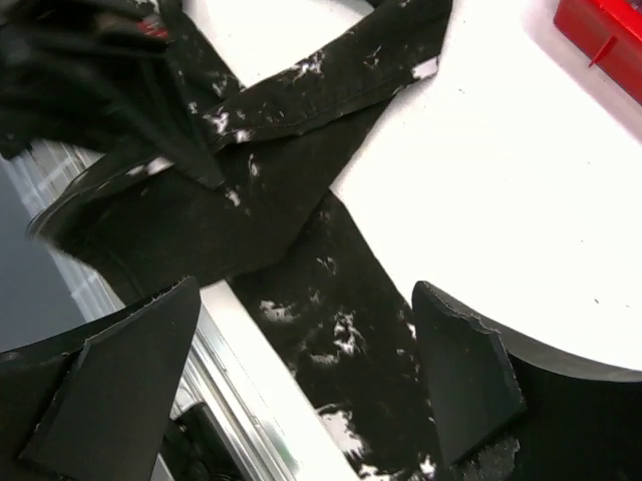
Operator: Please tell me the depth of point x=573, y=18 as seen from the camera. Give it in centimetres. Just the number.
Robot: 33
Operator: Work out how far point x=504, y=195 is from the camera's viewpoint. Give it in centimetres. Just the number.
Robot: 35
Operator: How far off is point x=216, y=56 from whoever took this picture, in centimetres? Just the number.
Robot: 43
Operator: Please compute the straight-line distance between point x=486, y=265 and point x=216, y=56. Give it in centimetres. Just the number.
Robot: 36
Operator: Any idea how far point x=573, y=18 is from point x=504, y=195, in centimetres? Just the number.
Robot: 16
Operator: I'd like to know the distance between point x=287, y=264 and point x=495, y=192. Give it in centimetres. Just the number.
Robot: 21
